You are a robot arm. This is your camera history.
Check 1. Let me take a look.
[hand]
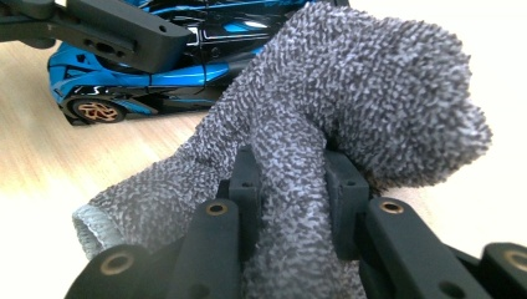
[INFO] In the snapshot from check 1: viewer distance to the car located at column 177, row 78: 119 millimetres
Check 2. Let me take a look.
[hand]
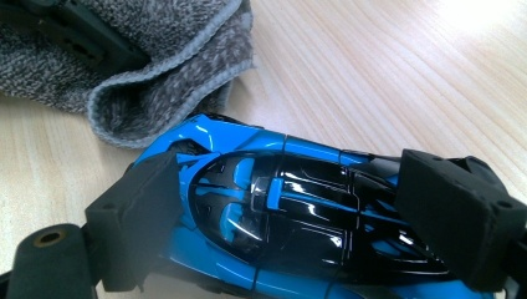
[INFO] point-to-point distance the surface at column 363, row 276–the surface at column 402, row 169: 37 millimetres
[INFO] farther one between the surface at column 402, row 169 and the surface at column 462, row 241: the surface at column 402, row 169
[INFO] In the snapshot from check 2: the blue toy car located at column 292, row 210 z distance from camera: 94 millimetres
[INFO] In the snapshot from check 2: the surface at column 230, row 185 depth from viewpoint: 102 millimetres
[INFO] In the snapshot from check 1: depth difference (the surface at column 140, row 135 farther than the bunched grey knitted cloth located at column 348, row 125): 63 millimetres
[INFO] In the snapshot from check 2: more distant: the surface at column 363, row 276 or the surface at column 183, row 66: the surface at column 183, row 66
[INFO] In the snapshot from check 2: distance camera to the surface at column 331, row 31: 188 millimetres
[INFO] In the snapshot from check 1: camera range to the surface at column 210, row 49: 117 millimetres
